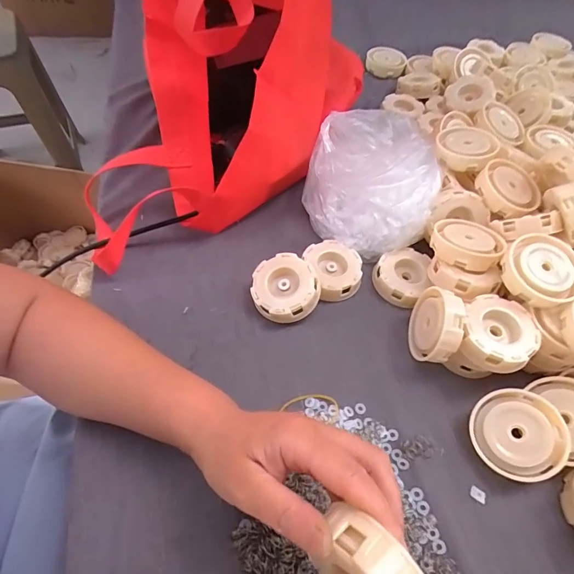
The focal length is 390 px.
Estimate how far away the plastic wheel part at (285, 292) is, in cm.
38.1
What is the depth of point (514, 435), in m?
0.305
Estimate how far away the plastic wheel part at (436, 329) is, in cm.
35.4
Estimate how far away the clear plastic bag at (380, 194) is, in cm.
42.9
